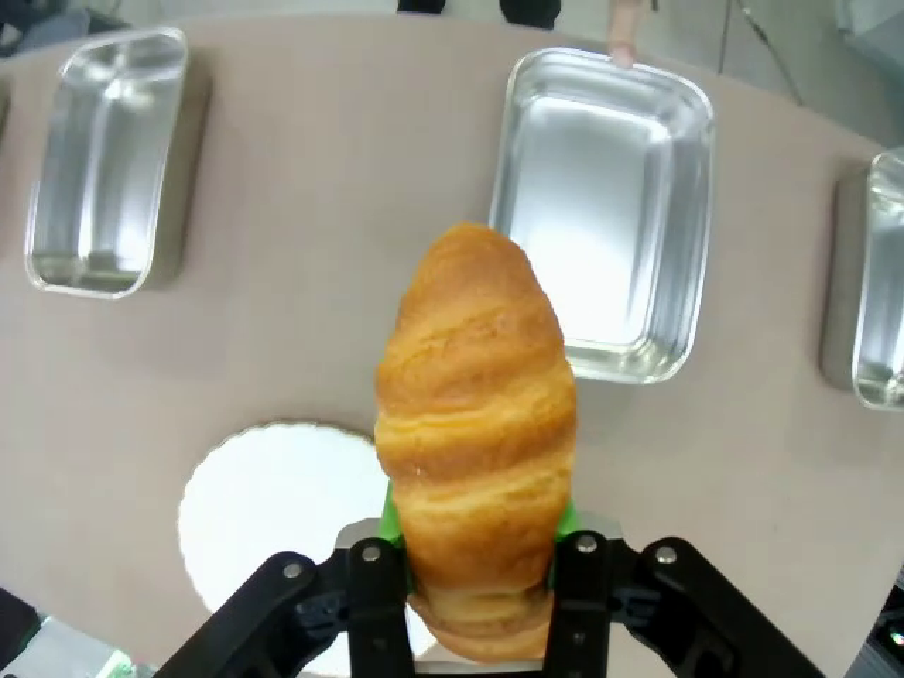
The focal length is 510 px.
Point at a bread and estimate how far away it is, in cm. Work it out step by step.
Location: (475, 380)
Edge pixels: (376, 443), (574, 443)
Span in the image = 574 - 376 = 198 px
True span ≈ 4.5 cm
Distance from the camera = focal length × true span / span in the image = 510 × 4.5 / 198 = 11.6 cm
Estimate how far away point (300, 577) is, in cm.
9.7
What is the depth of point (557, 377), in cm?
11.2
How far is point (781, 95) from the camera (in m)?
1.112
